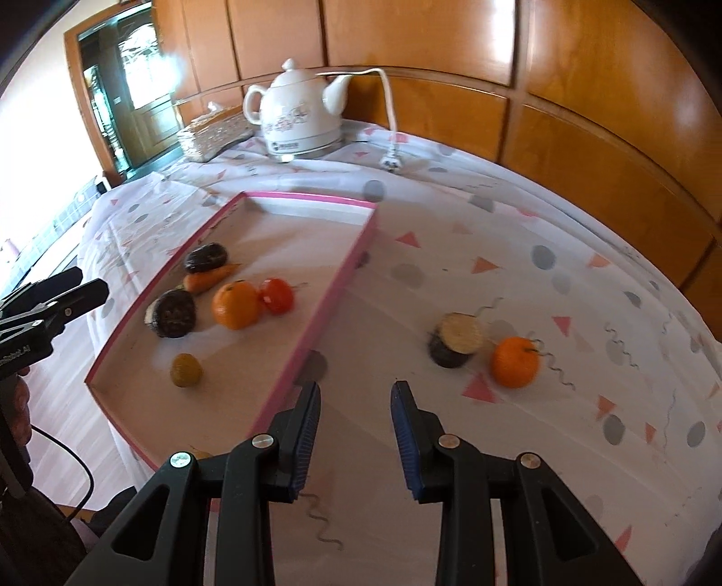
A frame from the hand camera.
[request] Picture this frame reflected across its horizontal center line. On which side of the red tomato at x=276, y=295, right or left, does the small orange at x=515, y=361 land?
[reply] right
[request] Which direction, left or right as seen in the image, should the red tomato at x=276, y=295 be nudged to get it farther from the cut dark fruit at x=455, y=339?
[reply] left
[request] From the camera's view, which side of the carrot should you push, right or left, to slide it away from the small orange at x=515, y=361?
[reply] right
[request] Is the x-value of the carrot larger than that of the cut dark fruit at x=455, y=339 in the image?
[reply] no
